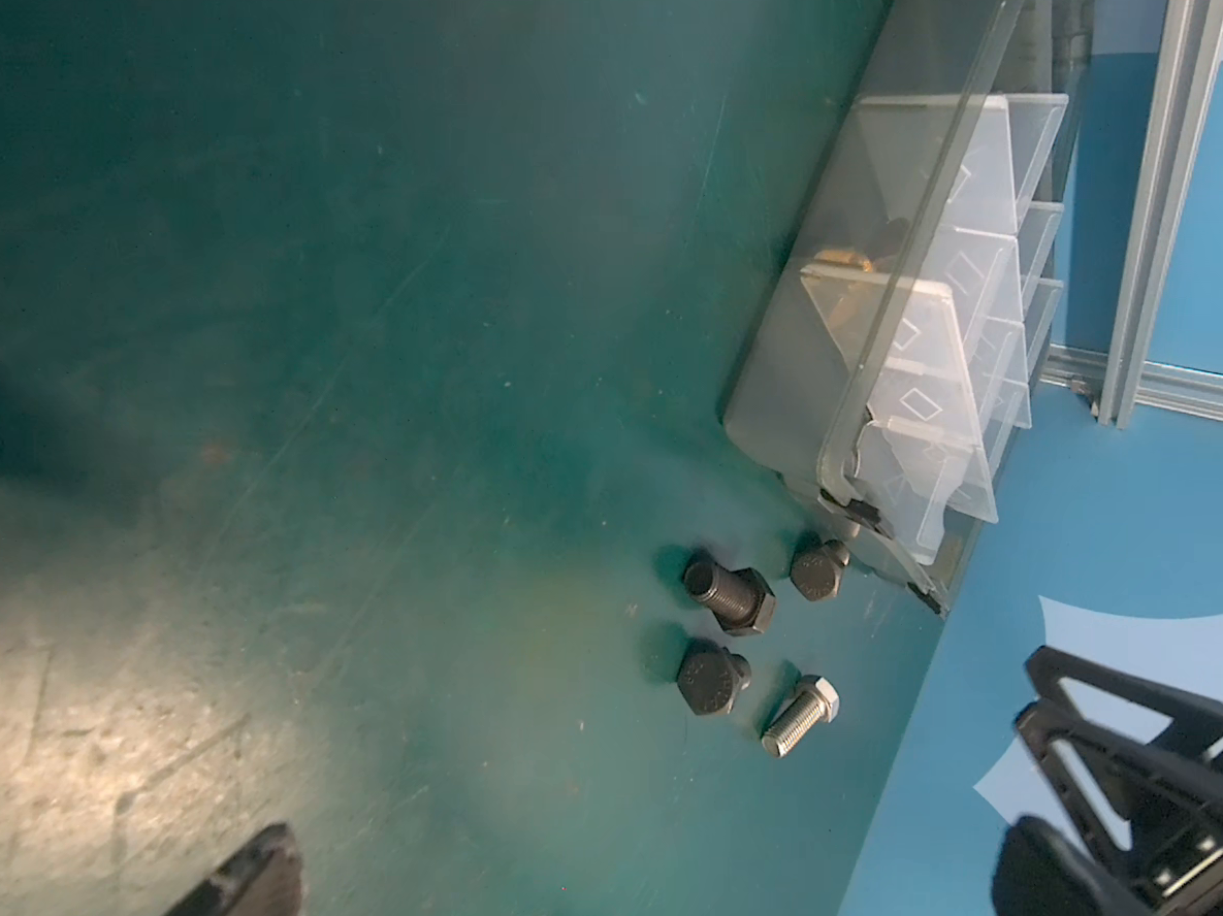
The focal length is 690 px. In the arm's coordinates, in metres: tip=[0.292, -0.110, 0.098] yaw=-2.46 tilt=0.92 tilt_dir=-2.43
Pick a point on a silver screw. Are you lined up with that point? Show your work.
Silver screw: pixel (813, 705)
Going straight down, the gripper lands at: (331, 566)
Offset right in the picture ≈ 0.225 m
Offset up in the picture ≈ -0.215 m
Picture right, in the arm's axes = (cos(yaw), sin(yaw)) = (cos(-2.46), sin(-2.46)) = (-0.777, -0.630)
Picture up, in the arm's axes = (-sin(yaw), cos(yaw)) = (0.630, -0.777)
Move = offset right × picture right + offset up × picture up = 0.225 × (-0.777, -0.630) + (-0.215) × (0.630, -0.777) = (-0.310, 0.025) m
Target = tip + move = (0.292, -0.110) + (-0.310, 0.025) = (-0.018, -0.085) m
Length of the move = √((-0.310)² + 0.025²) = 0.311 m
Lined up (within 0.02 m)? 0.311 ≥ 0.02, so no
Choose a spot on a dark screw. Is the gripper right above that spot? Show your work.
Dark screw: pixel (710, 669)
Going straight down, the gripper lands at: (331, 566)
Offset right in the picture ≈ 0.124 m
Offset up in the picture ≈ -0.116 m
Picture right, in the arm's axes = (cos(yaw), sin(yaw)) = (cos(-2.46), sin(-2.46)) = (-0.777, -0.630)
Picture up, in the arm's axes = (-sin(yaw), cos(yaw)) = (0.630, -0.777)
Move = offset right × picture right + offset up × picture up = 0.124 × (-0.777, -0.630) + (-0.116) × (0.630, -0.777) = (-0.169, 0.012) m
Target = tip + move = (0.292, -0.110) + (-0.169, 0.012) = (0.123, -0.098) m
Length of the move = √((-0.169)² + 0.012²) = 0.169 m
Lined up (within 0.02 m)? 0.169 ≥ 0.02, so no
